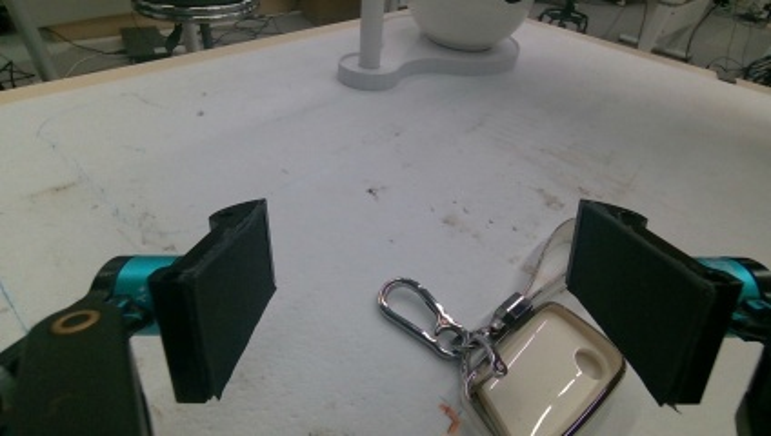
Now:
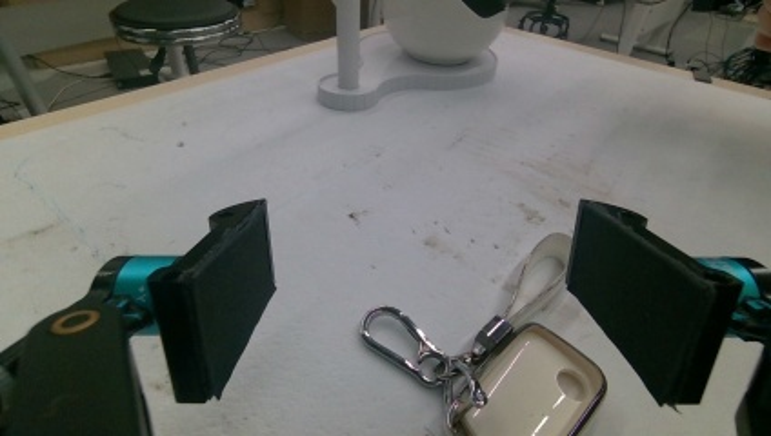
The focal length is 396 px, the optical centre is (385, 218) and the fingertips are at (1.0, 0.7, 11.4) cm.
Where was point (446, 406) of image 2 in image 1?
[463, 377]
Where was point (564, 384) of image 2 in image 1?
[582, 362]
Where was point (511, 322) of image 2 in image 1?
[530, 300]
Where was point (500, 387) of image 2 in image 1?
[518, 363]
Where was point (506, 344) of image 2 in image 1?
[524, 321]
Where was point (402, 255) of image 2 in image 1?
[421, 231]
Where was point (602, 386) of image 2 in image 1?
[621, 365]
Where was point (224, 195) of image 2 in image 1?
[243, 164]
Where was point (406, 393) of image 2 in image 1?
[423, 363]
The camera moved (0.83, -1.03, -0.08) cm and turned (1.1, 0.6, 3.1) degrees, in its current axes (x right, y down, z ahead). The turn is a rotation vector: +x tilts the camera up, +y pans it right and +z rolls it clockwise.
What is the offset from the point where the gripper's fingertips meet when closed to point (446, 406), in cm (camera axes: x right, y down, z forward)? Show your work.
In image 1: (463, 377)
Lens distortion: small
With the camera's turn undone = (463, 377) rotated by (-1.1, -0.6, -3.1) degrees = (468, 381)
Shift in y = 381 - 406 = -25 px
Pixels from centre = 381 - 218 = 163 px
Depth = (focal length × move down - pixels from centre × move ahead) / shift = (396 × (-1.03) - 163 × (-0.08)) / (-25) = (-407.88 - (-13.04)) / (-25) = -394.84 / (-25) = 15.8 cm
Right of the camera = (x - centre x) × depth / focal length = (446 - 385) × 15.8 / 396 = 2.4 cm
Down from the camera = (y - centre y) × depth / focal length = (406 - 218) × 15.8 / 396 = 7.5 cm
Offset = (right, down, depth) - fingertips = (2.4, 7.5, 15.8) - (1.0, 0.7, 11.4) = (1.4, 6.8, 4.4) cm
Would closing now pinch that exact spot? no
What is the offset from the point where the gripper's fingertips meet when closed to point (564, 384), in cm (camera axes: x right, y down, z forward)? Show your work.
In image 1: (582, 362)
Lens distortion: small
With the camera's turn undone = (582, 362) rotated by (-1.1, -0.6, -3.1) degrees = (586, 359)
Shift in y = 359 - 384 = -25 px
Pixels from centre = 359 - 218 = 141 px
Depth = (focal length × move down - pixels from centre × move ahead) / shift = (396 × (-1.03) - 141 × (-0.08)) / (-25) = (-407.88 - (-11.28)) / (-25) = -396.6 / (-25) = 15.9 cm
Right of the camera = (x - centre x) × depth / focal length = (564 - 385) × 15.9 / 396 = 7.2 cm
Down from the camera = (y - centre y) × depth / focal length = (384 - 218) × 15.9 / 396 = 6.7 cm
Offset = (right, down, depth) - fingertips = (7.2, 6.7, 15.9) - (1.0, 0.7, 11.4) = (6.2, 6.0, 4.5) cm
Would closing now pinch that exact spot? no
